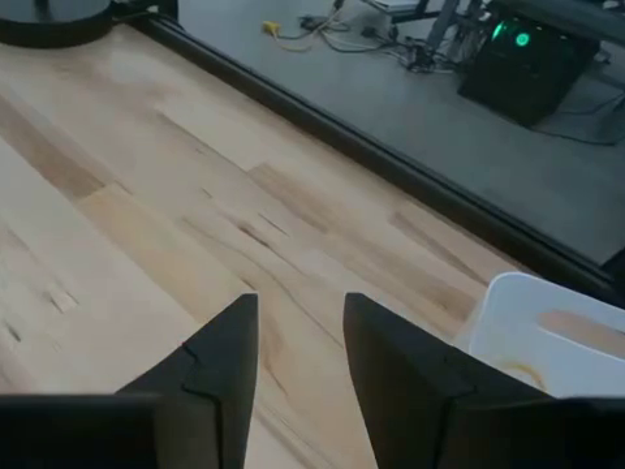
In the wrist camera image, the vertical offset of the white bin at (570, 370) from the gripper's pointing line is 10.5 cm down.
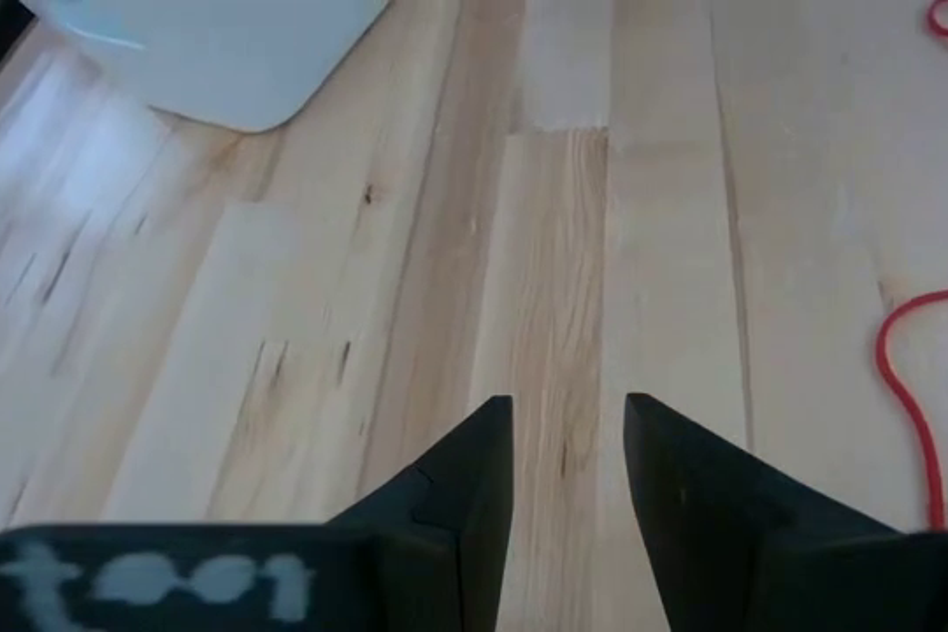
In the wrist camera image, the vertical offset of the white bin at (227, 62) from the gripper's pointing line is 7.8 cm up.
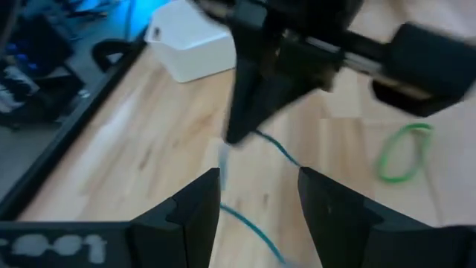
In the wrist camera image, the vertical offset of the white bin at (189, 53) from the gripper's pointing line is 4.9 cm up.
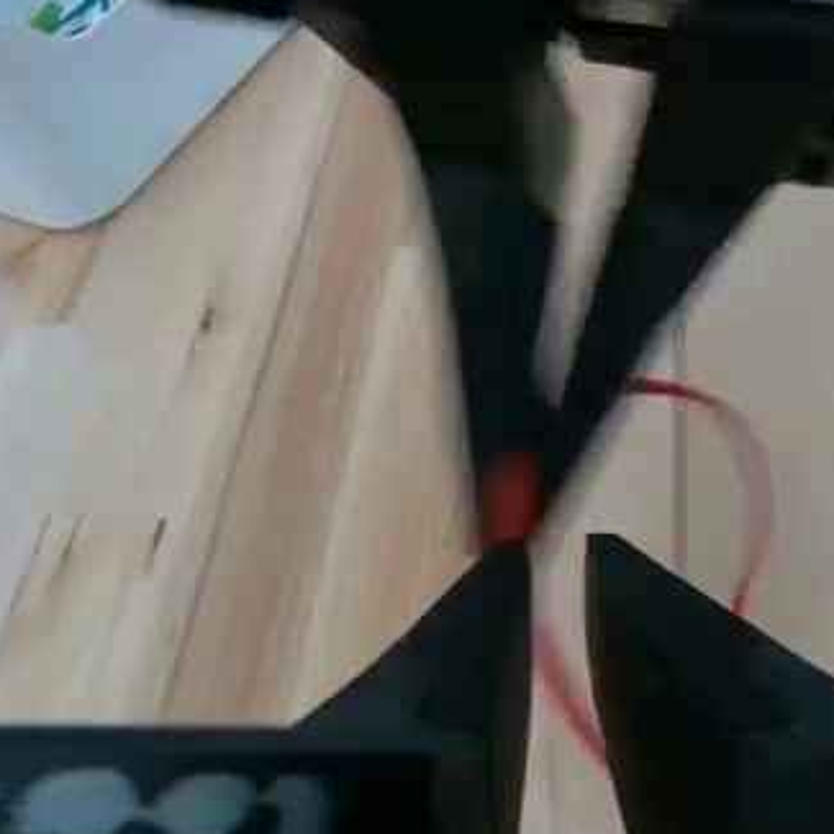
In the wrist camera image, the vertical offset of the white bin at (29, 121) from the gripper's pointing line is 5.8 cm up.
